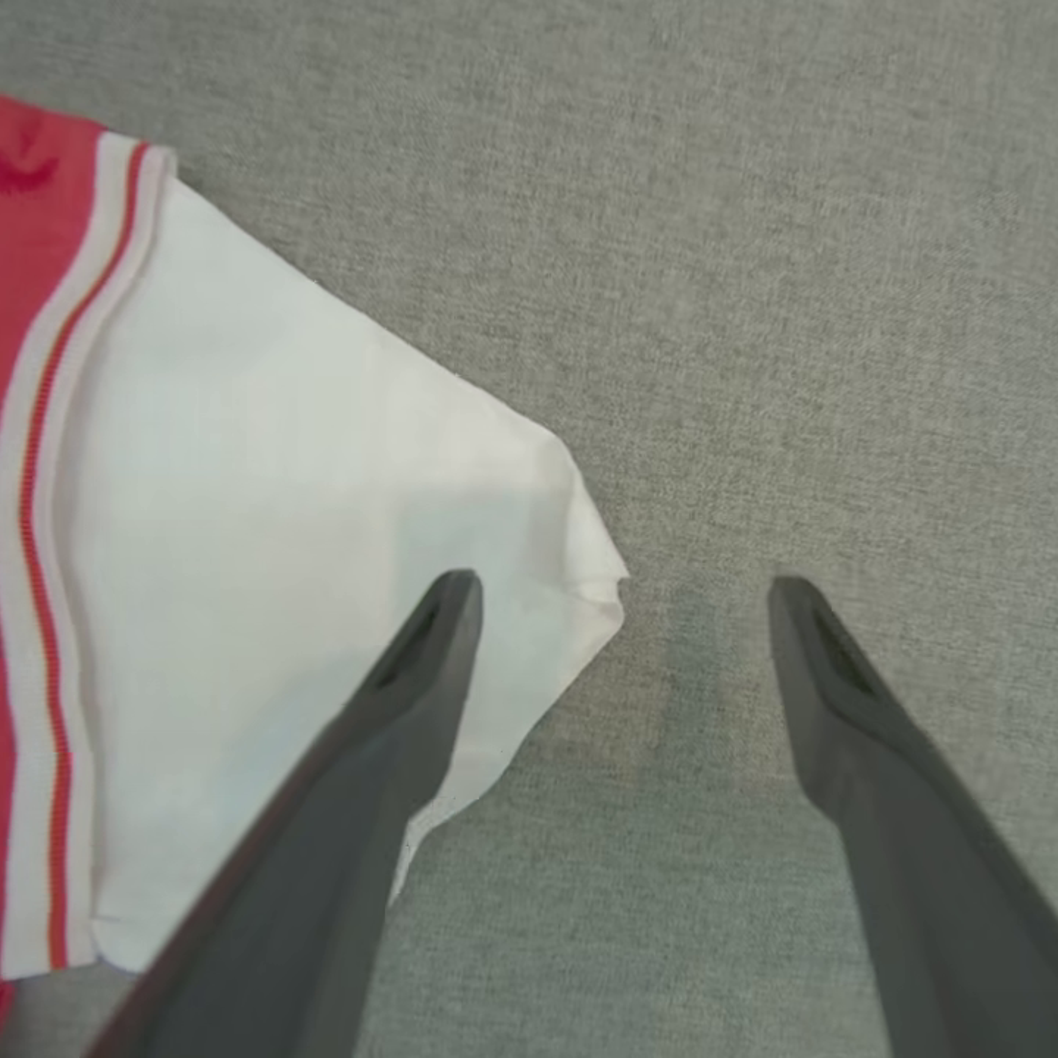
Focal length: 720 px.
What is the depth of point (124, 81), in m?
0.142
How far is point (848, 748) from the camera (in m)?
0.078
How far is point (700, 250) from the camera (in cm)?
15.6
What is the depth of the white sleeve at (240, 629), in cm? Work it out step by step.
Physical span ≈ 11.8 cm
Edges: (97, 841), (425, 357)
Apparent span = √((425 − 97)² + (841 − 357)²) = 585 px
Distance from the camera = focal length × physical span / apparent span = 720 × 11.8 / 585 = 14.5 cm
